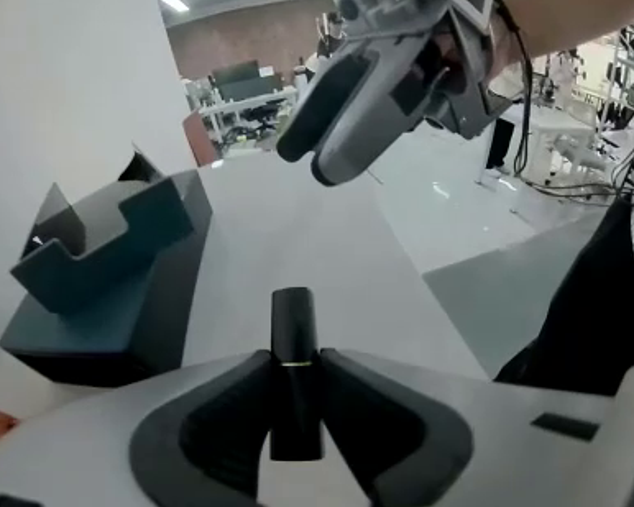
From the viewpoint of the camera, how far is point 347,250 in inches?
10.14

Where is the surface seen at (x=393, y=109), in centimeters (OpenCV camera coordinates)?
(4.1, -7.5, 11.6)

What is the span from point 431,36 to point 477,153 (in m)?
3.50

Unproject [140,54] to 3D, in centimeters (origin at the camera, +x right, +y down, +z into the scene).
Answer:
(-69.4, -79.3, 66.0)

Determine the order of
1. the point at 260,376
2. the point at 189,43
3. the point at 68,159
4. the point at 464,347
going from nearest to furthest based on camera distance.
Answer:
the point at 260,376, the point at 464,347, the point at 68,159, the point at 189,43

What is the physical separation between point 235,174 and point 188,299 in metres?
0.27

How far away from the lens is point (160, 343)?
0.508ft

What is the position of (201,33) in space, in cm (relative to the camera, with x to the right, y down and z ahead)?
(-207.8, -409.3, 327.2)

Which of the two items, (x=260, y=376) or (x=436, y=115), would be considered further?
(x=436, y=115)

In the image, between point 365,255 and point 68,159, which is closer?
point 365,255

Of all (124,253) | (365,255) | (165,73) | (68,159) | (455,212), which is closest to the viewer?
(124,253)

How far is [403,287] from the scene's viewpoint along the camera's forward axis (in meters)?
0.22

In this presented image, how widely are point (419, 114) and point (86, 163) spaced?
2.136ft

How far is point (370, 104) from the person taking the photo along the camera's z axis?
11.2 cm

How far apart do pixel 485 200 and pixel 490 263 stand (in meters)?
0.84

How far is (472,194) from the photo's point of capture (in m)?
2.13

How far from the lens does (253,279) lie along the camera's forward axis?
0.24 meters

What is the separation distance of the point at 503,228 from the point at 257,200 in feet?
7.00

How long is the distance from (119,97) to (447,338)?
95.0cm

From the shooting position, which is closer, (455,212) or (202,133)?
(202,133)

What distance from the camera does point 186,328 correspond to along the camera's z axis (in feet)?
0.66

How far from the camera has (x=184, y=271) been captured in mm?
220

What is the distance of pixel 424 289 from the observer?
0.710 feet
